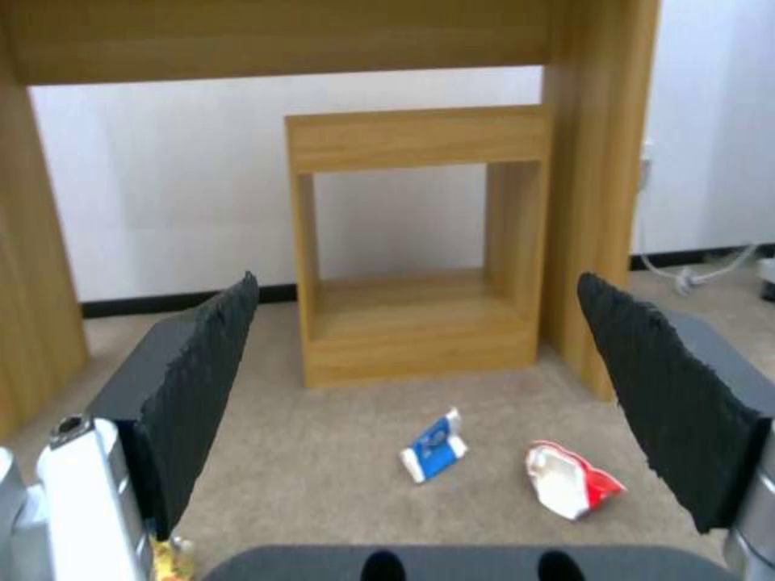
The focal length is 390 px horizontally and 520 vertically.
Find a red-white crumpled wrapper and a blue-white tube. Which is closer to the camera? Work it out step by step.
Red-white crumpled wrapper: pixel (569, 480), depth ≈ 61.9 cm
Blue-white tube: pixel (435, 446), depth ≈ 71.2 cm
Comparison: 61.9 < 71.2
Closer to the camera: red-white crumpled wrapper
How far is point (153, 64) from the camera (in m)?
0.928
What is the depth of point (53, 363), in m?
0.961
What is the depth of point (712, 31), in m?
1.329
